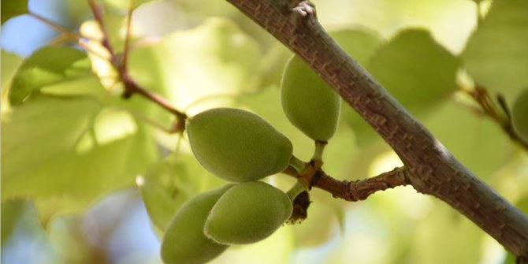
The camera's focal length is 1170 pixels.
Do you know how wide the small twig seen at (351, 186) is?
~0.2 in
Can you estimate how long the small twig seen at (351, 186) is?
~1.3 in
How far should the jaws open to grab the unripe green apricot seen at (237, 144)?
~0.7 in
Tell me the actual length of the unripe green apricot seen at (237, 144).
~1.1 in
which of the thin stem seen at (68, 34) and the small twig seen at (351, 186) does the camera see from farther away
The thin stem
